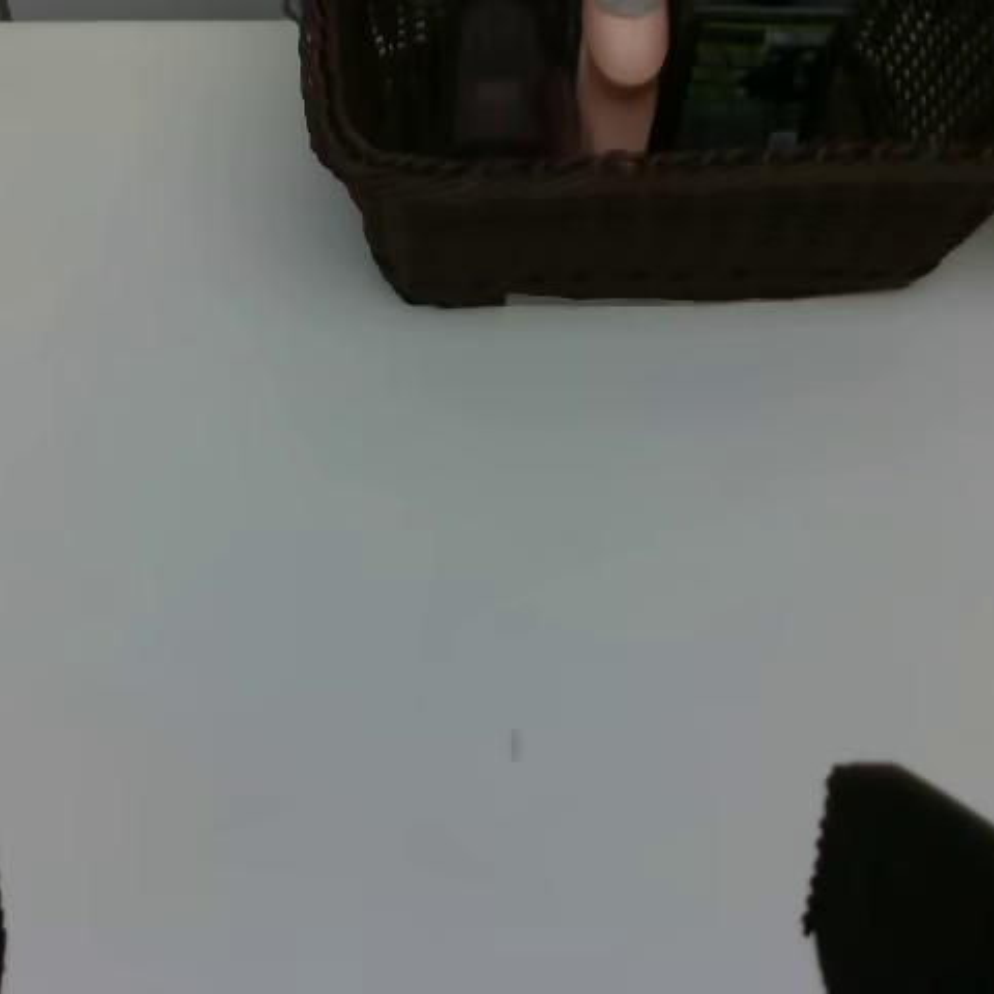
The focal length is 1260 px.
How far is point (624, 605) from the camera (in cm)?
48.0
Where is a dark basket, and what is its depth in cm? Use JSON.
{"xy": [852, 212], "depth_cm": 48.9}
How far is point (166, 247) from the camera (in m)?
0.558
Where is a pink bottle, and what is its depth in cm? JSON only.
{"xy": [626, 32], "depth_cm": 48.0}
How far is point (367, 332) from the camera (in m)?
0.539
